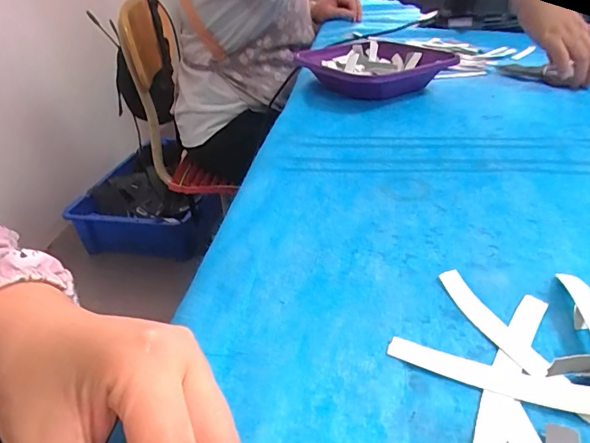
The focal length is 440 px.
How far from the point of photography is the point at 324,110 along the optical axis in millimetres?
483

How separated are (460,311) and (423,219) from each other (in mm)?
86

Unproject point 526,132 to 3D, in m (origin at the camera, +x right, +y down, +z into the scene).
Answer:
(0.213, -0.082, 0.386)

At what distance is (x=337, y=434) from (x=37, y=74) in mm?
1336

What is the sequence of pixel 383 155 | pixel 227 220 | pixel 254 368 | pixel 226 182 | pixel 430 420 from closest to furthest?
pixel 430 420 < pixel 254 368 < pixel 227 220 < pixel 383 155 < pixel 226 182

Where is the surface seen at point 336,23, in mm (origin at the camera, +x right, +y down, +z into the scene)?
(62, -295, 647)

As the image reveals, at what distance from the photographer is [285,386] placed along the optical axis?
0.213 m

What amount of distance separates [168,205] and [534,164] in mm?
1071

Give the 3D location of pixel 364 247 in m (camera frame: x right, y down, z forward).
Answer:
(0.047, 0.017, 0.293)

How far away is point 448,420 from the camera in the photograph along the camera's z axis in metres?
0.190

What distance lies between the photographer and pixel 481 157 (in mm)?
368

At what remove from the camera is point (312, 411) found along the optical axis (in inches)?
8.00

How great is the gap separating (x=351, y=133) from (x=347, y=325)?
239 mm

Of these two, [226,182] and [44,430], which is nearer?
[44,430]

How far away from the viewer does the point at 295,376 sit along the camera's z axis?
21.7 centimetres

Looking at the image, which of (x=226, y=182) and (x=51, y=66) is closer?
(x=226, y=182)

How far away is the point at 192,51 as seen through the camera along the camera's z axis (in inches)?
30.09

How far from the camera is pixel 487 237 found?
0.285 m

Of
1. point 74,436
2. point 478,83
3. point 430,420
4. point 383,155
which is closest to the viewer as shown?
point 74,436

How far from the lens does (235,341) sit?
23.8cm

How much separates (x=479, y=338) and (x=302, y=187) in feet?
0.616

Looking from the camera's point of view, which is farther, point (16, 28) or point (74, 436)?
point (16, 28)

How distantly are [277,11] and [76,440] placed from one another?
696 millimetres
